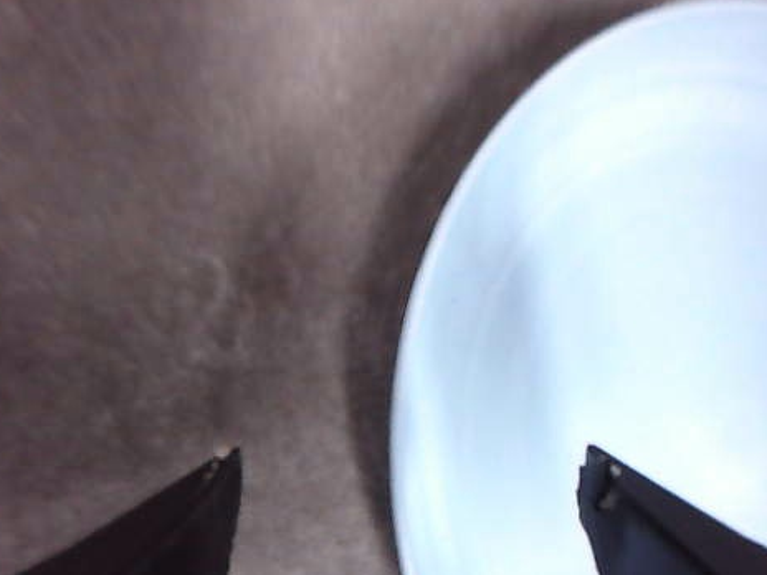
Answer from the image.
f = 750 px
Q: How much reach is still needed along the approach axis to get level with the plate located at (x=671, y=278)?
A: ~2.4in
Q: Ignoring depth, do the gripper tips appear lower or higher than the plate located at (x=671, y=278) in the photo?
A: lower
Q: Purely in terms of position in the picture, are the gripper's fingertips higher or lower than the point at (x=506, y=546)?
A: higher
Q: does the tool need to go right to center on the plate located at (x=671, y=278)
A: yes
